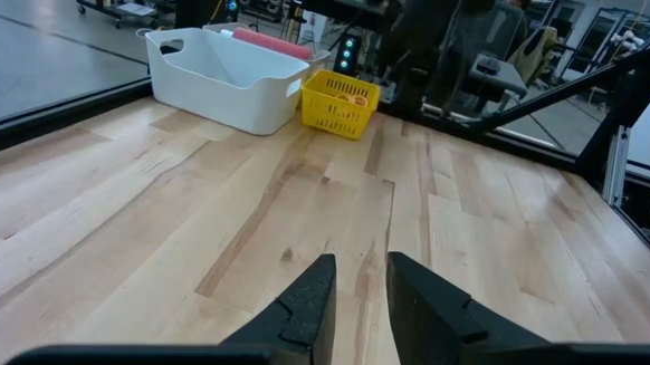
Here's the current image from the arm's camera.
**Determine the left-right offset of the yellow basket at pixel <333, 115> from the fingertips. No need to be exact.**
5 mm left

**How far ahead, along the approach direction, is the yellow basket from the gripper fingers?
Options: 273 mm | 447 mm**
447 mm

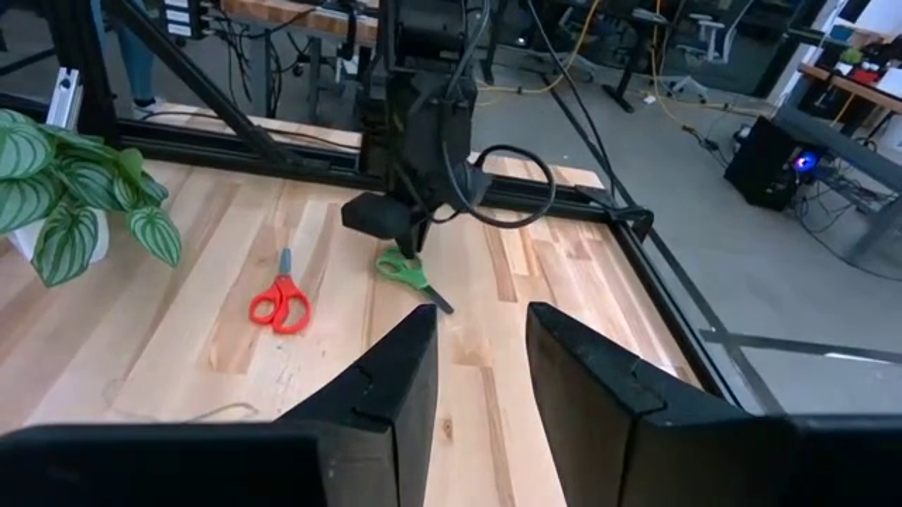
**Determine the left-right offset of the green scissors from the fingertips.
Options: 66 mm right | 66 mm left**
66 mm left

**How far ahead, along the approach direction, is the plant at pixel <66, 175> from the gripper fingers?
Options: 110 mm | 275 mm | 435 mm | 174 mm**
275 mm

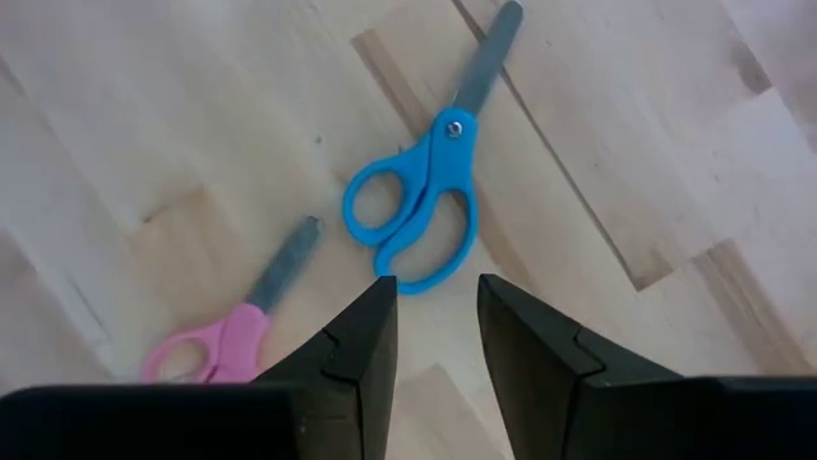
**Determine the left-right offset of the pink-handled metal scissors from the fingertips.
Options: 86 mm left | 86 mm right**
86 mm left

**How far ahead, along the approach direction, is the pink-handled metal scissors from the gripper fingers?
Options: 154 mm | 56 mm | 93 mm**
56 mm

